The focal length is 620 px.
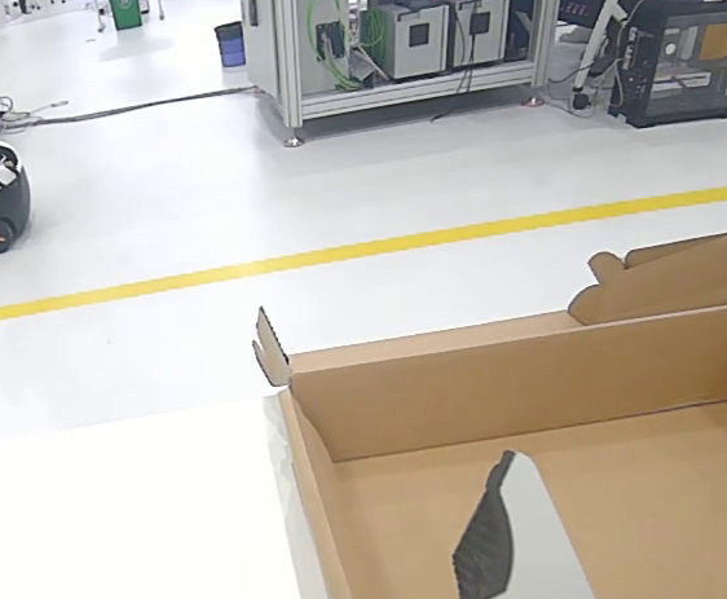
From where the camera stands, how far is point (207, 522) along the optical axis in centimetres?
36.8

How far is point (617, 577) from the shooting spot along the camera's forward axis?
0.342 meters

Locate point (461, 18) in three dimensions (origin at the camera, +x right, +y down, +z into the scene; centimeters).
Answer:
(39.0, -119.4, 312.9)

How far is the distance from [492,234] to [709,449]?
184.8 centimetres

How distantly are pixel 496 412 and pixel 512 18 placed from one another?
3289 mm

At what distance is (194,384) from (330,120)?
6.660ft

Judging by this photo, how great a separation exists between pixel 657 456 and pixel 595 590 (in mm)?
119

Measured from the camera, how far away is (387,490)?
1.284 feet

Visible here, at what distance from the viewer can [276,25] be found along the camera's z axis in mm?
2873

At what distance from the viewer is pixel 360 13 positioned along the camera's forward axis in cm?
326.5

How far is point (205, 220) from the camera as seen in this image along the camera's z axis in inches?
95.69

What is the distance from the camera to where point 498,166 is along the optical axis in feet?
8.938

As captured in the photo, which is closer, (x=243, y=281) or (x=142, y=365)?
(x=142, y=365)

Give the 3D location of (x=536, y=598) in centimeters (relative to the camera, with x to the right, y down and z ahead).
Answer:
(2.5, 4.3, 9.3)

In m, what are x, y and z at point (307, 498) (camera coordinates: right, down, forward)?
(-0.025, 0.097, 0.303)

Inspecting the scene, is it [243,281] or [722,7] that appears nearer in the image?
[243,281]

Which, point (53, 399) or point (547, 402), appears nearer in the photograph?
point (547, 402)

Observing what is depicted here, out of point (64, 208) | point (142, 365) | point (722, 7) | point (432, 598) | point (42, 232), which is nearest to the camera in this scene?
point (432, 598)

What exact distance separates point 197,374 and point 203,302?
367mm

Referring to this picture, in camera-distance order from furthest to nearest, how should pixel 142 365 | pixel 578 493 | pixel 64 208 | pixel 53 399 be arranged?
pixel 64 208, pixel 142 365, pixel 53 399, pixel 578 493

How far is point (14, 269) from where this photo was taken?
2.154 metres

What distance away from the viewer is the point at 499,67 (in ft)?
10.871

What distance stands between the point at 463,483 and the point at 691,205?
7.436 feet
